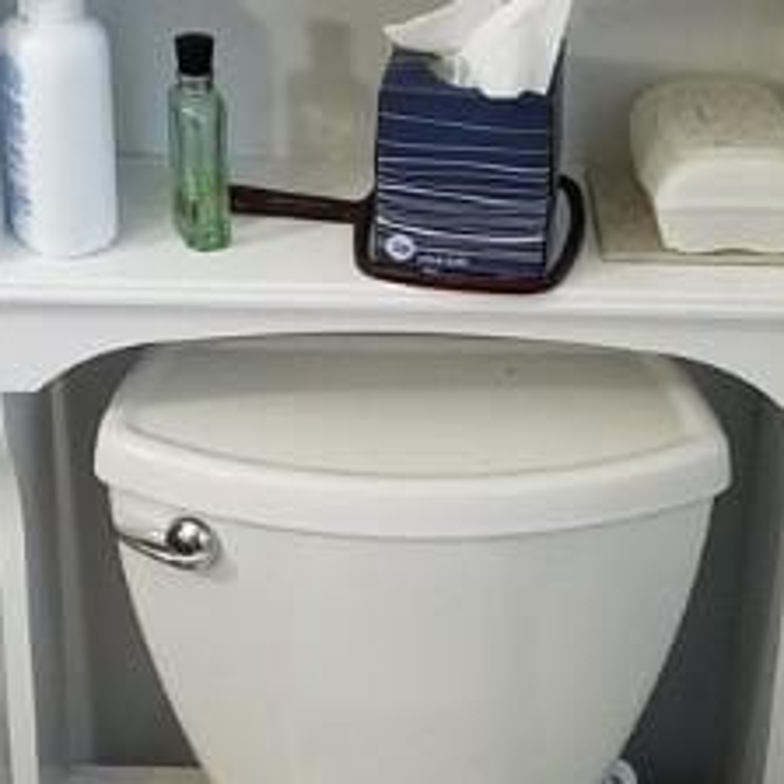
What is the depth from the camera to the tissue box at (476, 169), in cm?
121.3
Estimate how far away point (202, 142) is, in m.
1.259
